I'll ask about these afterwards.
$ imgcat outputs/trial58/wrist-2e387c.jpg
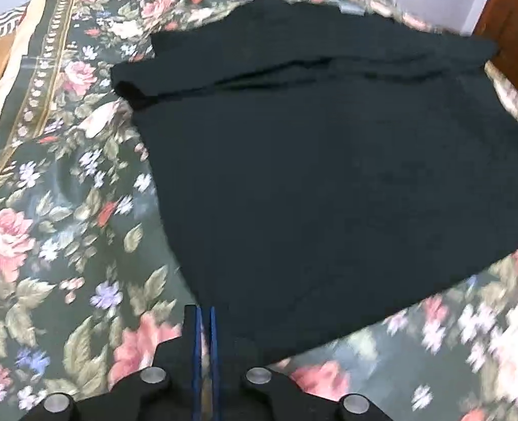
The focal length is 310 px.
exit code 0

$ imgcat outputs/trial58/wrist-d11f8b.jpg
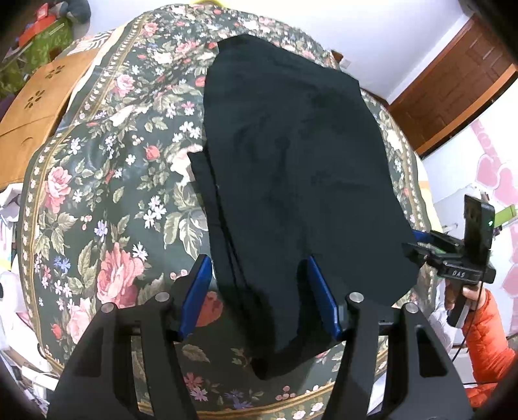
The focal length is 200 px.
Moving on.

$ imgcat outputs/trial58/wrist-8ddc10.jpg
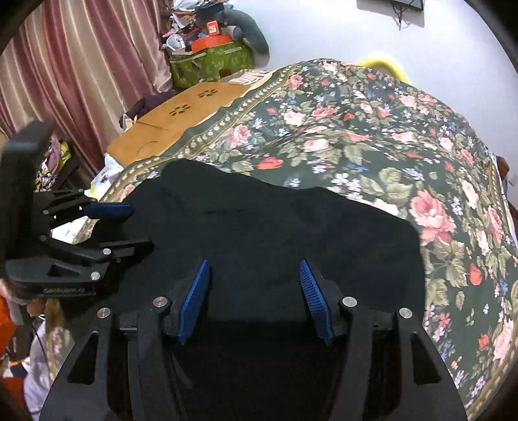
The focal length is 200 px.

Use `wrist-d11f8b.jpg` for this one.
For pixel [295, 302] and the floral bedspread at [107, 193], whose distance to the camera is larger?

The more distant is the floral bedspread at [107, 193].

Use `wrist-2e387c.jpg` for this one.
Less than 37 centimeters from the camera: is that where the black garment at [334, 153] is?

yes

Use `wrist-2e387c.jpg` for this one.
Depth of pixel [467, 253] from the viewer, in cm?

Close to 13.8 centimeters.

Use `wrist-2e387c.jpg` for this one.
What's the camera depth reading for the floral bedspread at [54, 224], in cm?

That's 19.4 centimeters.

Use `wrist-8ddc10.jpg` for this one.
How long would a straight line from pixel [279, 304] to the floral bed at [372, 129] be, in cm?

Best guess: 39.1 centimeters.

